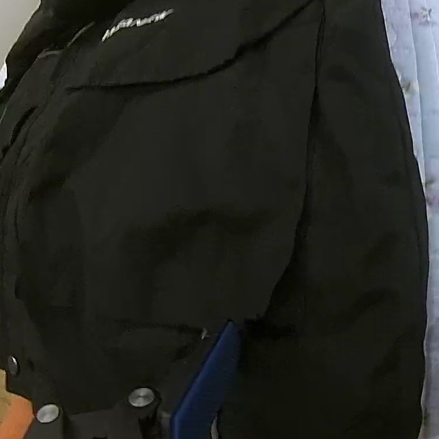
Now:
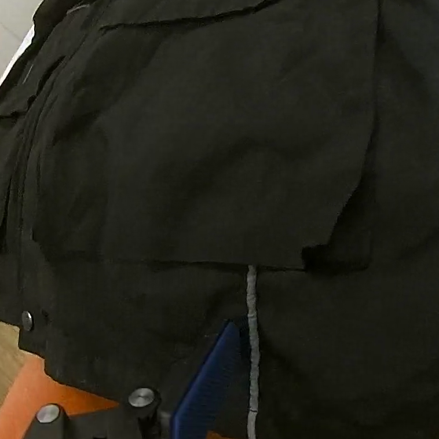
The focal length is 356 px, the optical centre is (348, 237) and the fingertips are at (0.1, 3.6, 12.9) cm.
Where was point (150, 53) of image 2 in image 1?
[115, 116]
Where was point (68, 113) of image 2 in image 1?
[41, 172]
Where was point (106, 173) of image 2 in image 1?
[79, 235]
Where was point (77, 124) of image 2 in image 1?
[50, 182]
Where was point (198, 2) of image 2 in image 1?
[156, 65]
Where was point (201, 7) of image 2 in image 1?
[158, 70]
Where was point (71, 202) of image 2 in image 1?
[49, 260]
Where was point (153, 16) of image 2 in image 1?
[115, 78]
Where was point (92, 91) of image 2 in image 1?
[63, 152]
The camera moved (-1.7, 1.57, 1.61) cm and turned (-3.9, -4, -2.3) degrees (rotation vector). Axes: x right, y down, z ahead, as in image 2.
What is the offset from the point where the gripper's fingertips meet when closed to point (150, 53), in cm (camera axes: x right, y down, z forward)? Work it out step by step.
Match in image 1: (115, 116)
Lens distortion: too large to triangulate
Depth ≈ 14.3 cm
Right of the camera ≈ -10.1 cm
Down from the camera ≈ -9.3 cm
From the fingertips = (right, down, depth) − fingertips = (-10.1, -9.3, 14.3) − (0.1, 3.6, 12.9) = (-10.2, -12.9, 1.4) cm
If I closed now, would that point be between the fingertips? no
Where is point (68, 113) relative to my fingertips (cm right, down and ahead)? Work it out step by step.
Match in image 1: (41, 172)
Lens distortion: too large to triangulate
Depth ≈ 13.8 cm
Right of the camera ≈ -15.0 cm
Down from the camera ≈ -6.6 cm
From the fingertips = (right, down, depth) − fingertips = (-15.0, -6.6, 13.8) − (0.1, 3.6, 12.9) = (-15.1, -10.2, 0.9) cm
If I closed now, would that point be between the fingertips? no
